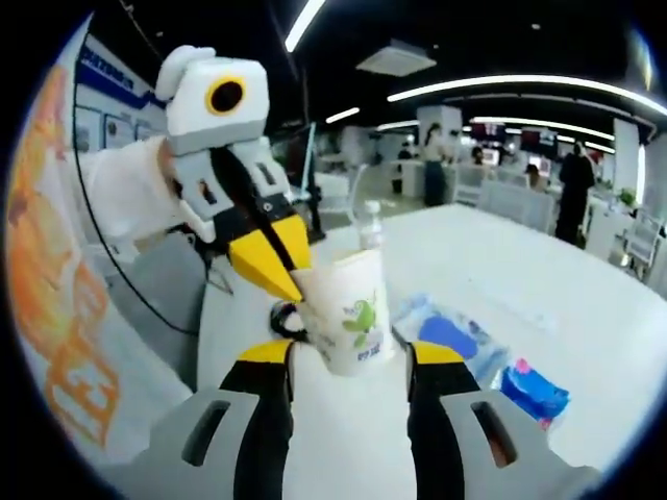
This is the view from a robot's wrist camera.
> Distance of the point at x=417, y=357 from camera < 6 cm? (Y/N)
N.
> Tell me the depth offset from the point at x=381, y=240 to the point at x=410, y=152.
Around 379.3 cm.
> Range to the point at x=400, y=115?
Around 417.1 cm.
> From this vantage point, how far off is the point at x=334, y=431?
Around 19.6 cm.
